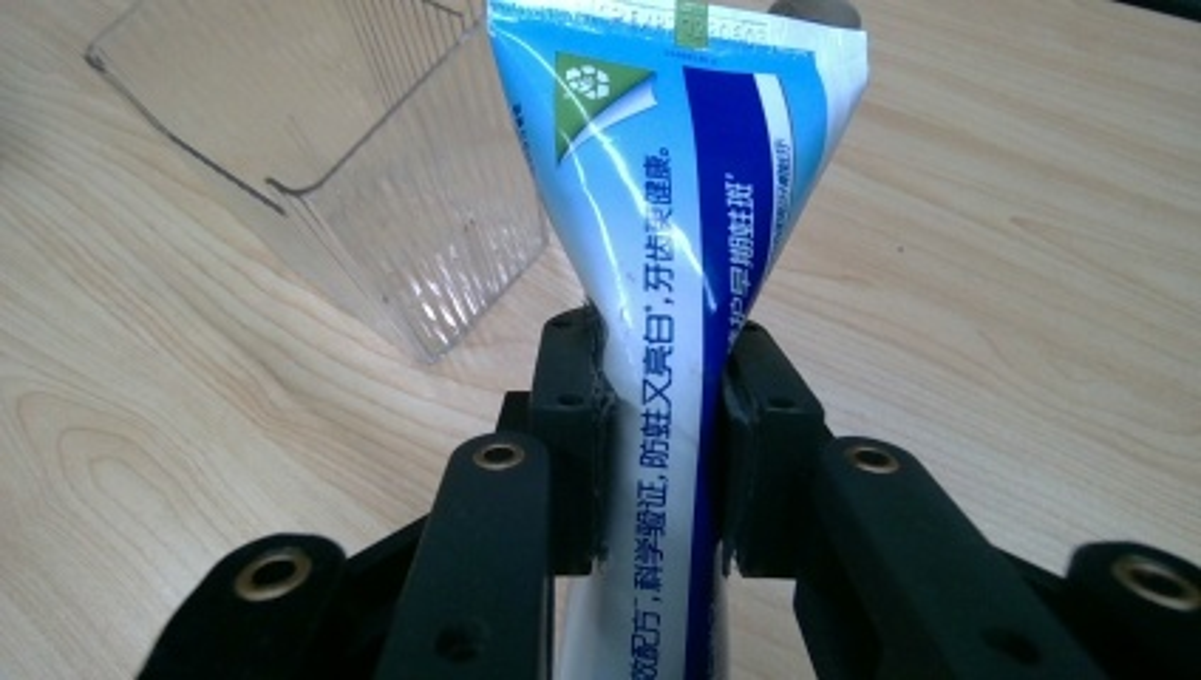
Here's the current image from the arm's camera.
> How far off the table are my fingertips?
The drop is 11.5 centimeters.
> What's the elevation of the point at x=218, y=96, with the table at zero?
Its height is 7.5 centimeters.
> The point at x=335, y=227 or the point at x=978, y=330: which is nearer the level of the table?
The point at x=978, y=330 is lower.
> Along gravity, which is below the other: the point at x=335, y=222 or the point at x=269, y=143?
It's the point at x=269, y=143.
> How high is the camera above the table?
It's 21.7 centimeters up.
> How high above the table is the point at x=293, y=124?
It's 4.8 centimeters up.
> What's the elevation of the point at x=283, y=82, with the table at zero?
Its height is 6.5 centimeters.
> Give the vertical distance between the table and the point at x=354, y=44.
Its height is 6.2 centimeters.
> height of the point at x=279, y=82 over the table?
Its height is 6.6 centimeters.
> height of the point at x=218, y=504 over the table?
Its height is 0.0 centimeters.
